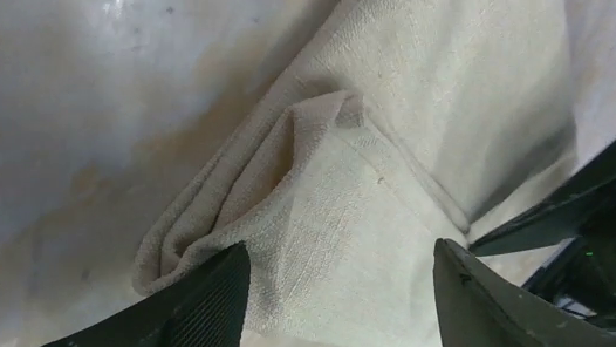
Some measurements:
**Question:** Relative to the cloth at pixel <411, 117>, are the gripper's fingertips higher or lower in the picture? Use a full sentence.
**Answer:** The gripper's fingertips are lower in the picture.

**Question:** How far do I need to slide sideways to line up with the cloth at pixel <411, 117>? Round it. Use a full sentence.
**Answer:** The sideways correction needed to align the end effector with the cloth at pixel <411, 117> is 1 inch right.

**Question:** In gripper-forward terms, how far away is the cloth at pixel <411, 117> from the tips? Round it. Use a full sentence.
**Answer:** The gripper's remaining advance to be level with the cloth at pixel <411, 117> is 2 inches.

